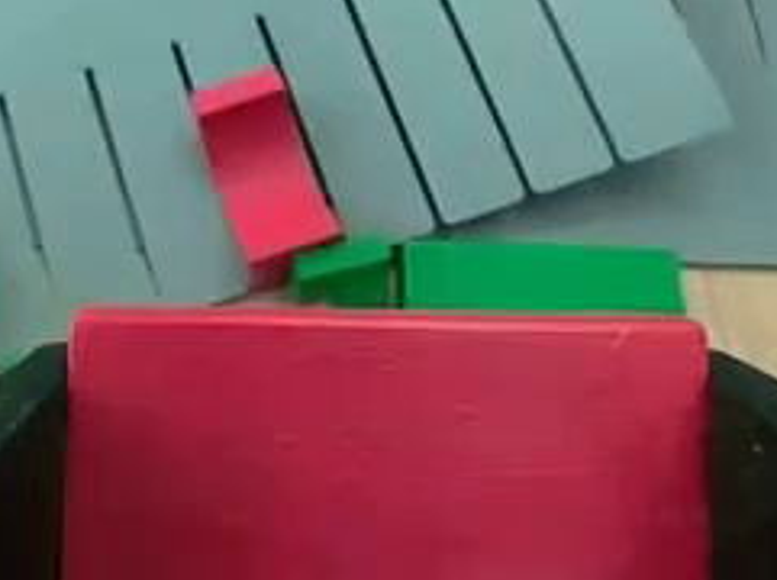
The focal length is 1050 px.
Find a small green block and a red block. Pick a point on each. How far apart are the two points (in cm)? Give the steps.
Small green block: at (462, 275), depth ~ 33.5 cm
Red block: at (362, 475), depth ~ 10.1 cm
Offset in the image plane ~ 5.0 cm
Depth offset = 33.5 - 10.1 = 23.4 cm
Straight-line distance = sqrt(offset in the image plane**2 + depth offset**2) = sqrt(5.0**2 + 23.4**2) = 23.9 cm
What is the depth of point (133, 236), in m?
0.35
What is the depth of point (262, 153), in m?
0.35
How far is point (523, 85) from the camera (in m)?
0.36
